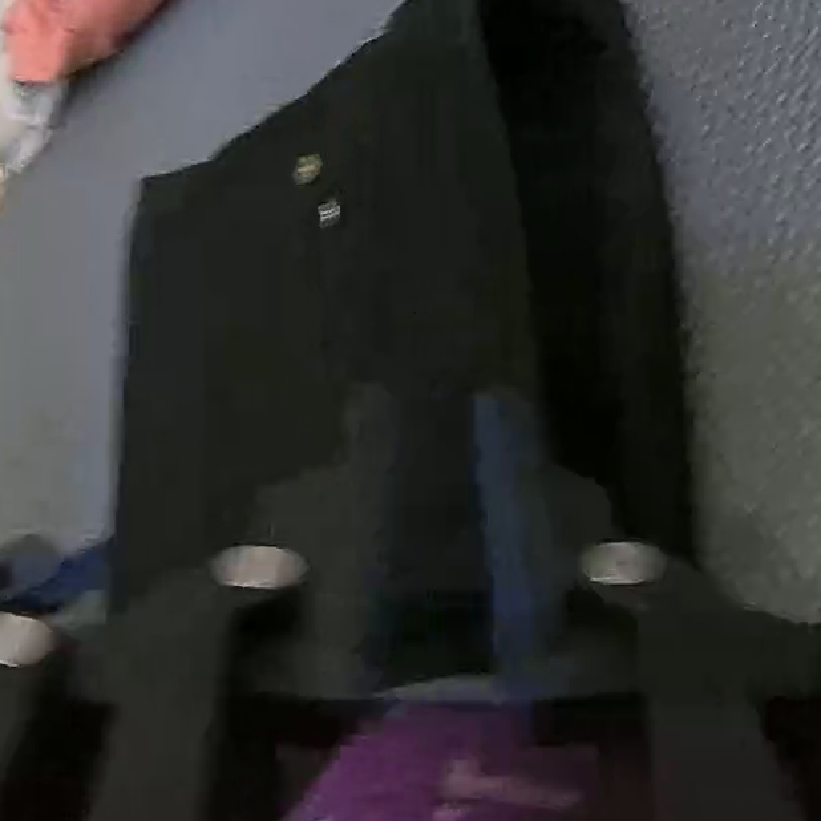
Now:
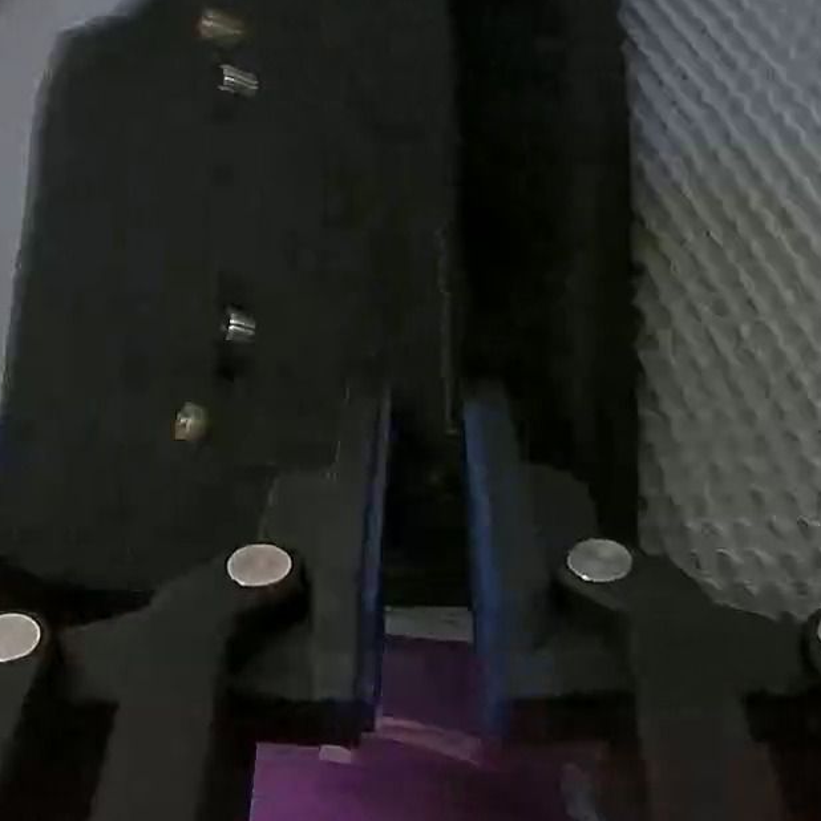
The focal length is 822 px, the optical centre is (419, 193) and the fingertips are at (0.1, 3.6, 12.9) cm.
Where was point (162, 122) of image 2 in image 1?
[243, 256]
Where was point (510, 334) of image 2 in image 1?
[581, 416]
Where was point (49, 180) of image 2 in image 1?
[140, 315]
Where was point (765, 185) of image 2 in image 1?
[796, 274]
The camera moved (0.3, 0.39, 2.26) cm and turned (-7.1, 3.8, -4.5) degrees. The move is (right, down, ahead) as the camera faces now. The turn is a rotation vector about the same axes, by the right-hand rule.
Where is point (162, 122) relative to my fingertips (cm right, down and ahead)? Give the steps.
In image 1: (243, 256)
Lens distortion: too large to triangulate
Depth by eye ≈ 21.7 cm
Right of the camera ≈ -7.0 cm
Down from the camera ≈ -1.9 cm
From the fingertips = (right, down, depth) − fingertips = (-7.0, -1.9, 21.7) − (0.1, 3.6, 12.9) = (-7.1, -5.5, 8.8) cm
Between the fingers? no
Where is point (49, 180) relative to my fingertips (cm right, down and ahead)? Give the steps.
In image 1: (140, 315)
Lens distortion: too large to triangulate
Depth by eye ≈ 27.9 cm
Right of the camera ≈ -13.5 cm
Down from the camera ≈ -0.5 cm
From the fingertips = (right, down, depth) − fingertips = (-13.5, -0.5, 27.9) − (0.1, 3.6, 12.9) = (-13.6, -4.1, 15.0) cm
Between the fingers? no
